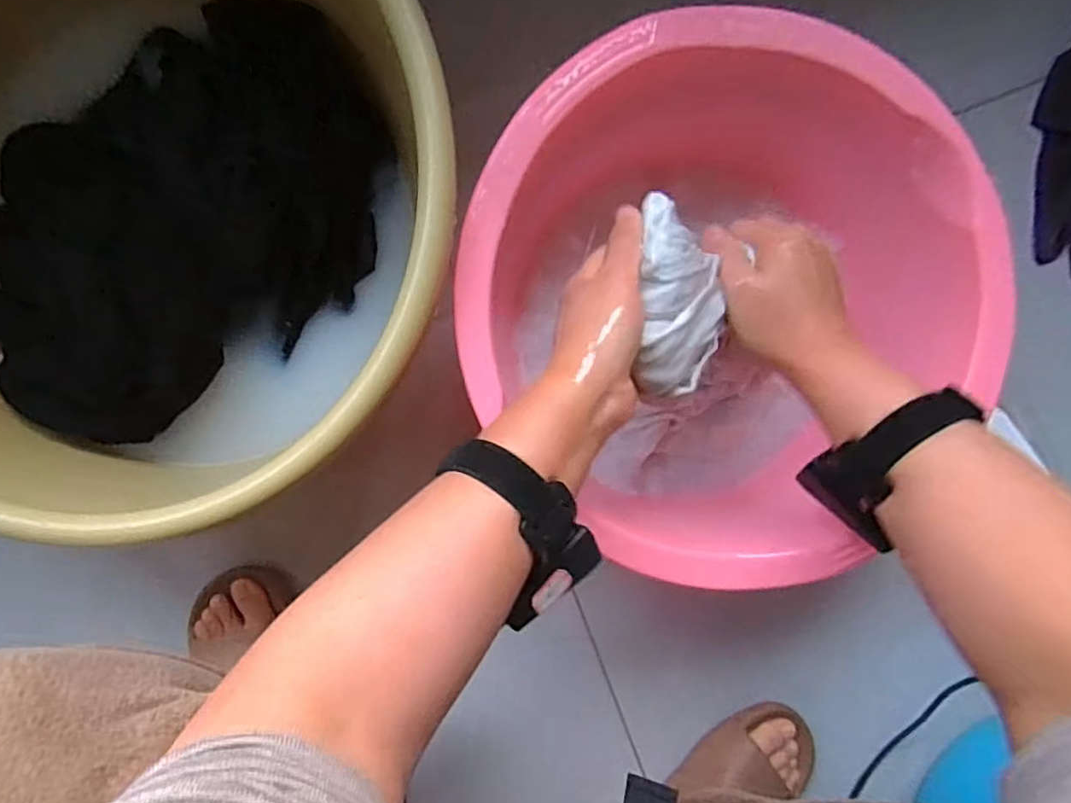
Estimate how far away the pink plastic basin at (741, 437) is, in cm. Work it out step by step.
Edges: (733, 7), (733, 593)
Physical size ≈ 45.8 cm
Apparent size = 593 - 7 = 586 px
Focal length ≈ 610 px
Distance from the camera = focal length * physical size / apparent size = 610 * 45.8 / 586 = 47.7 cm
